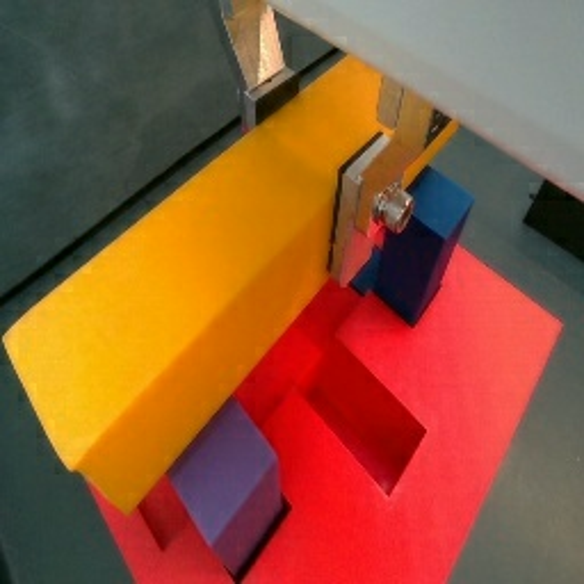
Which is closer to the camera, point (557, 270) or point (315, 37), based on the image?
point (557, 270)

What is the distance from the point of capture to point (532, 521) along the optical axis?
210 mm

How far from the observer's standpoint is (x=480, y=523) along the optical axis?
21.0 centimetres

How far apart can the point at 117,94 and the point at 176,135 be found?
5.8 cm

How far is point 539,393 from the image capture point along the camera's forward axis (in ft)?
0.81

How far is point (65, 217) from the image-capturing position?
0.31 m

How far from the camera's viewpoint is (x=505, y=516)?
21.1 centimetres

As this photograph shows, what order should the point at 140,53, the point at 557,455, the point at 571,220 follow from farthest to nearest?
the point at 140,53, the point at 571,220, the point at 557,455

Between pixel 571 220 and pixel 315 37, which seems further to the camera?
pixel 315 37

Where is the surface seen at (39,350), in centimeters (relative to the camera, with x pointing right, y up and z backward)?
(-6.1, -1.0, -8.8)

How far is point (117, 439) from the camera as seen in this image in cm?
8.4

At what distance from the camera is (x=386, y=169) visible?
10.7 centimetres

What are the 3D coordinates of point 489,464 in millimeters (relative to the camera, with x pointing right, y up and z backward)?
(100, -62, -173)

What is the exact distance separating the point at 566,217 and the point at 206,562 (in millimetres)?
329

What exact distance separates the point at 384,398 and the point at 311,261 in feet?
0.33

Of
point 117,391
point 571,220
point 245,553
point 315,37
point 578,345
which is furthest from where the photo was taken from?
point 315,37

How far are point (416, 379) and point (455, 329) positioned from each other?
0.120ft

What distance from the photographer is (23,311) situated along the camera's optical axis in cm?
28.5

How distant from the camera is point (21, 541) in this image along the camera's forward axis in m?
0.21

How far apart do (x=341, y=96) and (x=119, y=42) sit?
27.9 cm

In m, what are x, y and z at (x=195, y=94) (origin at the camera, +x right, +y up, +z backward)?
(-0.092, 0.153, -0.362)

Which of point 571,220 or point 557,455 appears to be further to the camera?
point 571,220

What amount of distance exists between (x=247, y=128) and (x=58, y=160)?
252 millimetres
